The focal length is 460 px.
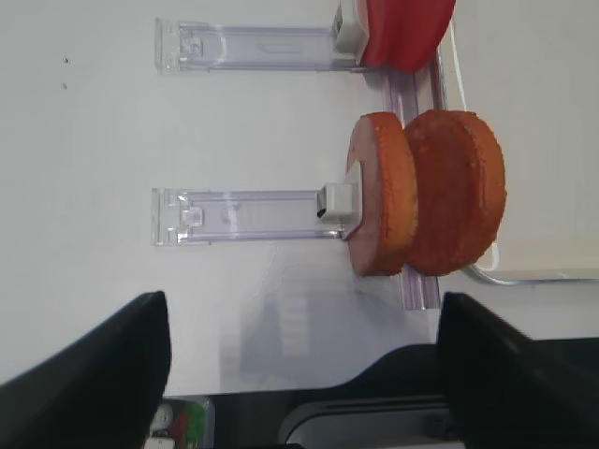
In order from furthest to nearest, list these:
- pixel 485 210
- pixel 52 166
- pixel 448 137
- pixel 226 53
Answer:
pixel 226 53 > pixel 52 166 > pixel 448 137 > pixel 485 210

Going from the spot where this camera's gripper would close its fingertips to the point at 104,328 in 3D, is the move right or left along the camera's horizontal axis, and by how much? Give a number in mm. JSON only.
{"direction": "left", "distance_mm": 41}

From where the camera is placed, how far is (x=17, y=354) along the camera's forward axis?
277mm

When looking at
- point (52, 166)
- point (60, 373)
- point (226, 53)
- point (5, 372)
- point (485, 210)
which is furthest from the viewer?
point (226, 53)

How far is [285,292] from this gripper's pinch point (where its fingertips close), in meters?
0.18

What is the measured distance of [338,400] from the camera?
0.955 feet

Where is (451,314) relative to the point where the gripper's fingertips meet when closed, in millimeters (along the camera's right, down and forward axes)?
(34, -2, -14)

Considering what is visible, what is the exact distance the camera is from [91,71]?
0.33m

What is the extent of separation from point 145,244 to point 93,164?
0.216 ft

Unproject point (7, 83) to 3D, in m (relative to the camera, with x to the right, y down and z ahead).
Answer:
(-0.200, -0.082, 0.316)

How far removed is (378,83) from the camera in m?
0.35

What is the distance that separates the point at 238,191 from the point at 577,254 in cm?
24.6

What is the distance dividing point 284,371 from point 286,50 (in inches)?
8.95

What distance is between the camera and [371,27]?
29.9 cm

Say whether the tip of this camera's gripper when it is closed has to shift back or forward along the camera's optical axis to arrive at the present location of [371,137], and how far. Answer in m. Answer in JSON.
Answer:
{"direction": "forward", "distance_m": 0.124}

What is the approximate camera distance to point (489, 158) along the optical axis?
0.23 metres

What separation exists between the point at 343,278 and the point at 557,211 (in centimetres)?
16.7

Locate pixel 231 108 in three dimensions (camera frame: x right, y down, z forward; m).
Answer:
(-0.049, -0.068, 0.329)

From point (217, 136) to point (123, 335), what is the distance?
0.24 meters

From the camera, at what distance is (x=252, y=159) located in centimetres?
32.1

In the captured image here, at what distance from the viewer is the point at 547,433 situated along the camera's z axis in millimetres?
70

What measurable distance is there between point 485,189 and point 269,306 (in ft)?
0.49

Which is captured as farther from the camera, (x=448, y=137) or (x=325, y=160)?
(x=325, y=160)

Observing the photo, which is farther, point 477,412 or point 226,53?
point 226,53

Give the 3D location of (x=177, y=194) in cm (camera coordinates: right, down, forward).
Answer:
(-8.3, -0.6, 30.9)

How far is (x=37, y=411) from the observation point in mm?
67

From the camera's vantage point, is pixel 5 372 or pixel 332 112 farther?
pixel 332 112
